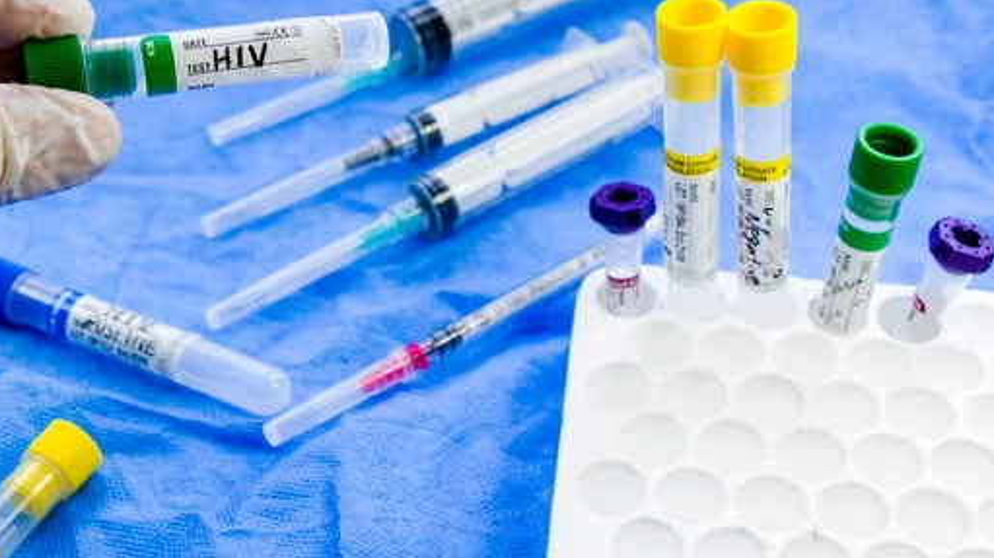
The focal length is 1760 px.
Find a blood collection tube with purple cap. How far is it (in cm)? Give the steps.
Location: (623, 244)
Endpoints: (623, 181), (623, 315)
Size in pixels = 315 − 181 = 134 px
Real size ≈ 3.0 cm
Depth = focal length × real size / size in pixels = 1760 × 3.0 / 134 = 39.4 cm
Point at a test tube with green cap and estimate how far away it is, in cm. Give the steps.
Location: (211, 57)
Endpoints: (28, 72), (390, 45)
Size in pixels = √((390 − 28)² + (72 − 45)²) = 363 px
Real size ≈ 7.8 cm
Depth = focal length × real size / size in pixels = 1760 × 7.8 / 363 = 37.8 cm
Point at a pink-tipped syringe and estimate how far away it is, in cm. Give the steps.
Location: (432, 347)
Endpoints: (265, 436), (658, 222)
Size in pixels = √((658 − 265)² + (436 − 222)²) = 447 px
Real size ≈ 10.9 cm
Depth = focal length × real size / size in pixels = 1760 × 10.9 / 447 = 42.9 cm
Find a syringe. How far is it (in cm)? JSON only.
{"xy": [504, 6], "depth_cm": 52.8}
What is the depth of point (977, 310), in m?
0.402
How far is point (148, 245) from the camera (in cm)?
46.7
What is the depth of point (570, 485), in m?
0.378
